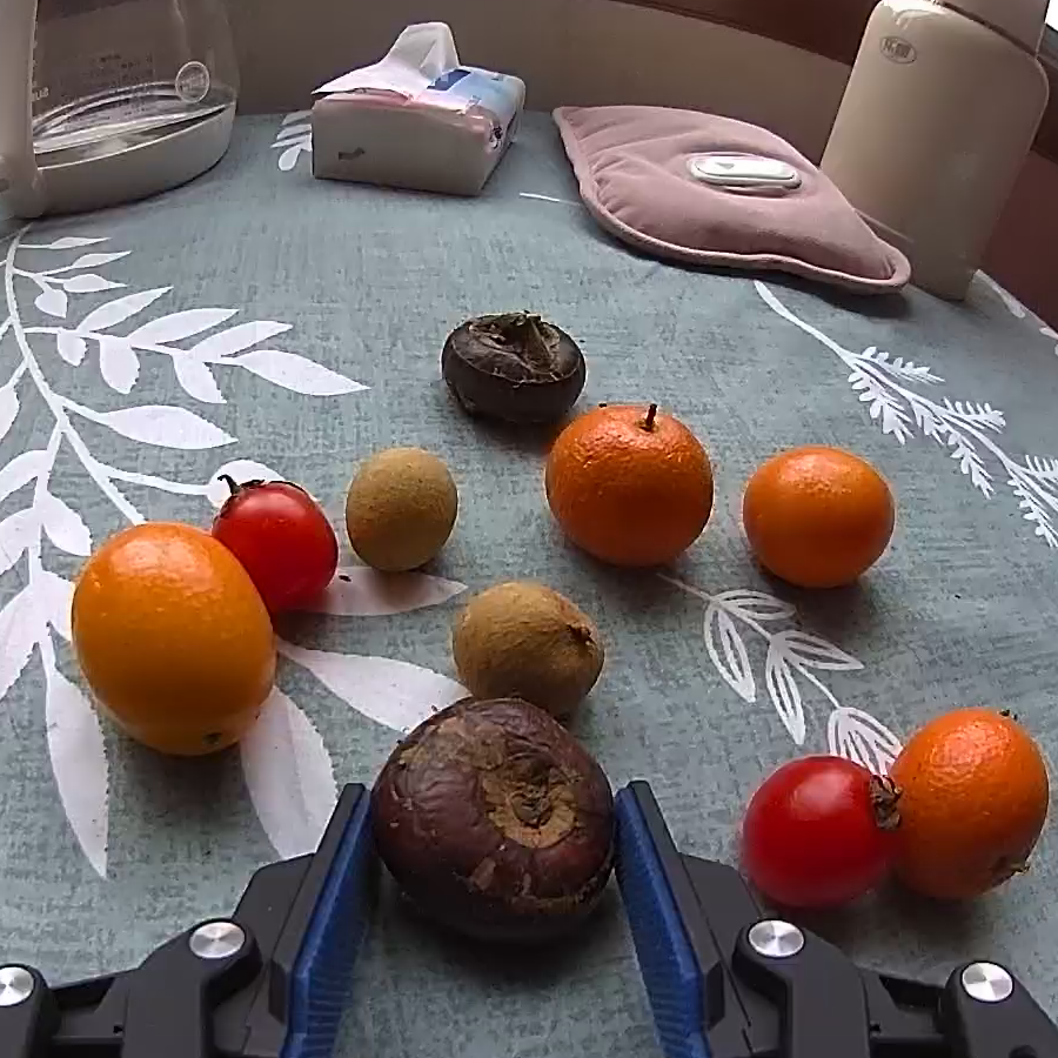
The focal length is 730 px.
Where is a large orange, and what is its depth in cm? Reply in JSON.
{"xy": [172, 636], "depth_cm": 11.2}
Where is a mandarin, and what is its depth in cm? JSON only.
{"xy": [969, 803], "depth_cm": 10.8}
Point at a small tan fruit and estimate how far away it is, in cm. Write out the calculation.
Pixel: (528, 648)
Endpoints: (455, 625), (603, 666)
Apparent size = √((603 − 455)² + (666 − 625)²) = 154 px
Physical size ≈ 2.9 cm
Depth = focal length × physical size / apparent size = 730 × 2.9 / 154 = 13.7 cm
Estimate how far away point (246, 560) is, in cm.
14.0
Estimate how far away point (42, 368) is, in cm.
19.7
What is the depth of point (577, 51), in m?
0.446
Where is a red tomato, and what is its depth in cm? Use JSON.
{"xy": [275, 546], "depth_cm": 14.2}
